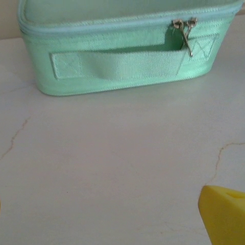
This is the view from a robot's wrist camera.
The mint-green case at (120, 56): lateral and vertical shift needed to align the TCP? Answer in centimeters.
right 2.4, then up 4.3
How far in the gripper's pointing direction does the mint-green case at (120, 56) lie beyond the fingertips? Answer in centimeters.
14.9
